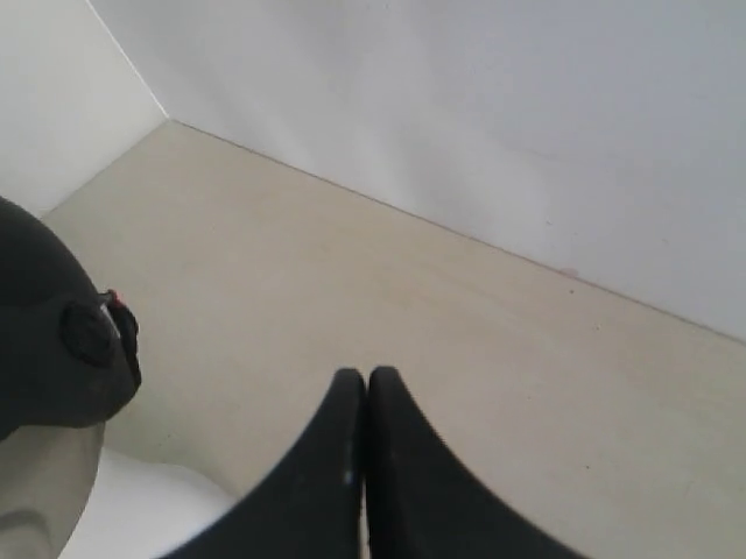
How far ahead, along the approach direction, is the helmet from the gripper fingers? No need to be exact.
14 cm
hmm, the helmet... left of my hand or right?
left
